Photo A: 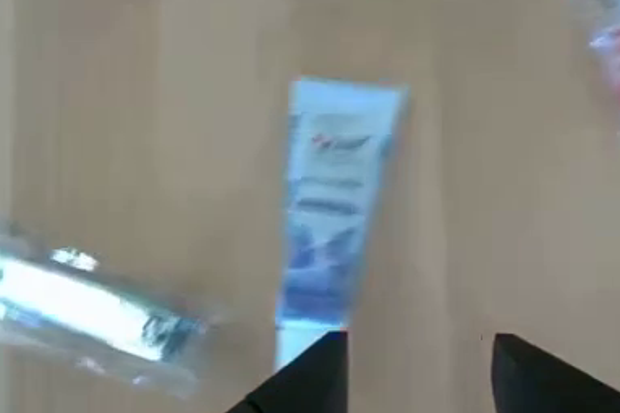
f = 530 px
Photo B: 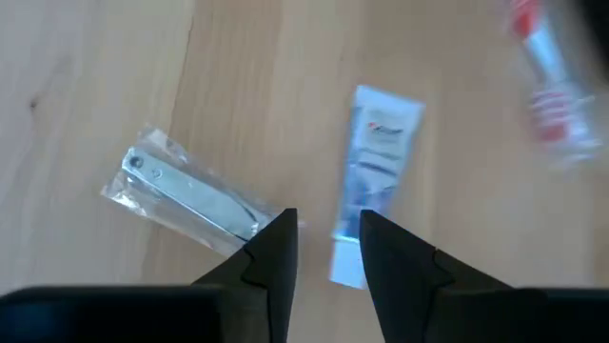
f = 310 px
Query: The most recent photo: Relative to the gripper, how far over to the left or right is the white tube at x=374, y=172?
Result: 2.3 cm right
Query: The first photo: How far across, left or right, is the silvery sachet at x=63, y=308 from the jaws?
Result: 10.6 cm left
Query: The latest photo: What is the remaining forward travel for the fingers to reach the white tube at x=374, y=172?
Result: 3.9 cm
